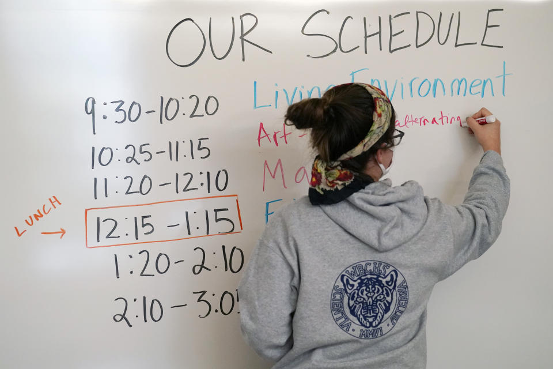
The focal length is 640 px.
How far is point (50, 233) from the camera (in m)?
1.556
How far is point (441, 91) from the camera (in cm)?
170.6
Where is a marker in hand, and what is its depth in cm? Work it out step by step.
Position in the image: (480, 120)
Endpoints: (461, 124), (495, 117)
Size in the image = √((495 - 461)² + (124 - 117)²) = 35 px
Physical size ≈ 9.2 cm
Distance from the camera = focal length × physical size / size in the image = 640 × 9.2 / 35 = 168.2 cm
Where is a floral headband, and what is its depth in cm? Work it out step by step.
Position in the image: (338, 175)
Endpoints: (317, 204), (386, 97)
Size in the image = √((386 - 317)² + (204 - 97)²) = 127 px
Physical size ≈ 26.0 cm
Distance from the camera = focal length × physical size / size in the image = 640 × 26.0 / 127 = 131.0 cm
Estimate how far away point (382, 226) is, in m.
1.309
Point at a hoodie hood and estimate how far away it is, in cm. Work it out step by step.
Position in the image: (382, 214)
Endpoints: (330, 217), (427, 210)
Size in the image = √((427 - 330)² + (217 - 210)²) = 97 px
Physical size ≈ 20.0 cm
Distance from the camera = focal length × physical size / size in the image = 640 × 20.0 / 97 = 132.0 cm
